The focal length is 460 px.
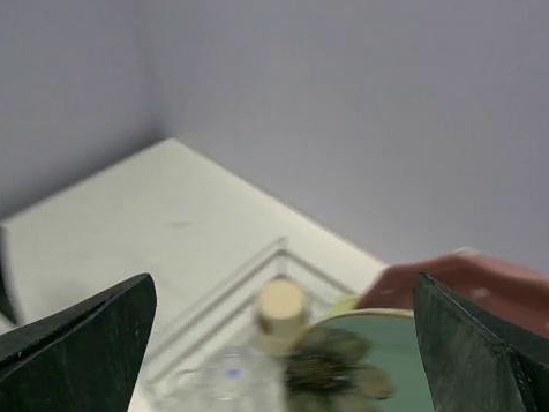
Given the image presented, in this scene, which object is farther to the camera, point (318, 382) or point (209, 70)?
point (209, 70)

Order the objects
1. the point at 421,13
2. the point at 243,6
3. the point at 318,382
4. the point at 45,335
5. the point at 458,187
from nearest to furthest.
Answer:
the point at 45,335
the point at 318,382
the point at 421,13
the point at 458,187
the point at 243,6

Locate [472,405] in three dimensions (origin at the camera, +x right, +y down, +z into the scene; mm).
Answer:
(43, 43, 94)

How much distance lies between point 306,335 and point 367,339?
3.8 cm

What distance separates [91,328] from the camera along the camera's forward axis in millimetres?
106

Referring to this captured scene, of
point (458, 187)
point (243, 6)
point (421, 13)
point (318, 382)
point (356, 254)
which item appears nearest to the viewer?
point (318, 382)

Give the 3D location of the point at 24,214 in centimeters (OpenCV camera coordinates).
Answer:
(-47.3, 1.6, 88.0)

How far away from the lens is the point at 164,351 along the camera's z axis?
0.653 meters

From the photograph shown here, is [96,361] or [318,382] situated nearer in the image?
[96,361]

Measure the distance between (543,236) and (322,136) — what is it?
355 mm

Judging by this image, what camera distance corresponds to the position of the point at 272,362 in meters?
0.636

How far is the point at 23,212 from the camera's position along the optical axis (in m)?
0.883

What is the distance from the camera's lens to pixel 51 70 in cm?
85.9

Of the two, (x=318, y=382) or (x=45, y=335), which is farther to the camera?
(x=318, y=382)

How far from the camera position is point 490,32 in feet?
1.600

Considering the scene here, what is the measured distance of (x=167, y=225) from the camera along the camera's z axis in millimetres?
856

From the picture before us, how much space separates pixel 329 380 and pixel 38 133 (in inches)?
32.08

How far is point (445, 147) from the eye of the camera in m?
0.593

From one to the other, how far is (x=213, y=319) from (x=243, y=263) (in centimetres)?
12.2

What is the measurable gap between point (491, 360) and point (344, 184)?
26.77 inches

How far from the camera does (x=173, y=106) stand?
1.005 meters

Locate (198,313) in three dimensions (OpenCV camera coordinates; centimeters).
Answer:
(-11.7, 16.7, 70.3)

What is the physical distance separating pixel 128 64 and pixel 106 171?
229 mm
